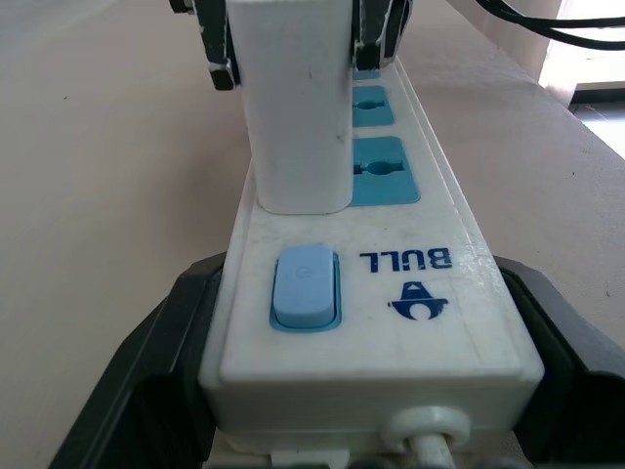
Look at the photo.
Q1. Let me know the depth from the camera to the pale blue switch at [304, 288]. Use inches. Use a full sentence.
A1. From the look of it, the pale blue switch at [304, 288] is 2.7in from the camera.

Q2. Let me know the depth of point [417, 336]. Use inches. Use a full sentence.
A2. From the look of it, point [417, 336] is 2.6in from the camera.

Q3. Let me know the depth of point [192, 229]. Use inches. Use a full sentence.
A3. From the look of it, point [192, 229] is 5.6in from the camera.

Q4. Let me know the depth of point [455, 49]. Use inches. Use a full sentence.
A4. From the look of it, point [455, 49] is 10.4in from the camera.

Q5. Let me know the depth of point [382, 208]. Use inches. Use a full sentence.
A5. From the look of it, point [382, 208] is 3.6in from the camera.

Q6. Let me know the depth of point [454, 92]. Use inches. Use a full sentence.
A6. From the look of it, point [454, 92] is 8.5in from the camera.

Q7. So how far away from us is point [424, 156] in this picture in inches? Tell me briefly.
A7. The image puts point [424, 156] at a depth of 4.3in.

